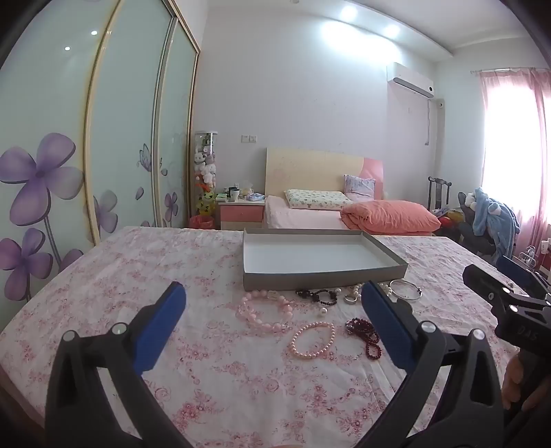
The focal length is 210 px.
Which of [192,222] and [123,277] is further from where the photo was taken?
[192,222]

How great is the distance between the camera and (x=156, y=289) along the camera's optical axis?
30.3 centimetres

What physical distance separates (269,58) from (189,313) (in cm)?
266.7

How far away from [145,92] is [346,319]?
5.386ft

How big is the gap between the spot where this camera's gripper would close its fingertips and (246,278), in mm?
202

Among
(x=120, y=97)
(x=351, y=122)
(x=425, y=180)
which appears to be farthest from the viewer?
(x=425, y=180)

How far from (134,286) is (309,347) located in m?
0.298

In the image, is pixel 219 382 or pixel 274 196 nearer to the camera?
pixel 219 382

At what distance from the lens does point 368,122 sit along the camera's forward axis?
2273 mm

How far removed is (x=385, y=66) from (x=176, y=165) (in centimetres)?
297.7

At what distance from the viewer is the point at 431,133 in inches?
93.32

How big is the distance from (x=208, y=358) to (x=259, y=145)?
2319 millimetres

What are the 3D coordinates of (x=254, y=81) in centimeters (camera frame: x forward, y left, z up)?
(201.1, 23.0, 164.2)

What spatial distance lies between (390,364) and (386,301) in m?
0.195

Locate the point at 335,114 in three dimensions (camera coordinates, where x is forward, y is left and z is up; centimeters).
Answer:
(221.9, -73.7, 131.6)

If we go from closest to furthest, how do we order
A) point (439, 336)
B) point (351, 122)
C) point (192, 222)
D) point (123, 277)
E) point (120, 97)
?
1. point (439, 336)
2. point (123, 277)
3. point (120, 97)
4. point (192, 222)
5. point (351, 122)

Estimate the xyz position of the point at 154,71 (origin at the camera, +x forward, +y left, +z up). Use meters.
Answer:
(1.057, 0.884, 1.126)

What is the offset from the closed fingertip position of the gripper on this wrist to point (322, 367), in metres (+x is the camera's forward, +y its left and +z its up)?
(0.065, -0.054, -0.126)

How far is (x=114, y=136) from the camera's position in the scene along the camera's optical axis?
841mm

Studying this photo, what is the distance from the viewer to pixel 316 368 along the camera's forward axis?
0.639 ft

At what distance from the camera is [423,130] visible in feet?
7.714

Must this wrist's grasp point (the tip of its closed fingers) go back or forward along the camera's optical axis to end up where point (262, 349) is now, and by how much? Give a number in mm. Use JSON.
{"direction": "forward", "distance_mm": 90}

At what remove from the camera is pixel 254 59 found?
1.913 m

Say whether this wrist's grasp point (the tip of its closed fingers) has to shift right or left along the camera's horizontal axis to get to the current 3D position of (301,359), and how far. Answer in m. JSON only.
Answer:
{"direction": "right", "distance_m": 0.032}

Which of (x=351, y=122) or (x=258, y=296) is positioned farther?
(x=351, y=122)

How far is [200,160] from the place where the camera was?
6.705 feet

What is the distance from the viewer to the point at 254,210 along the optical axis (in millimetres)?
2120
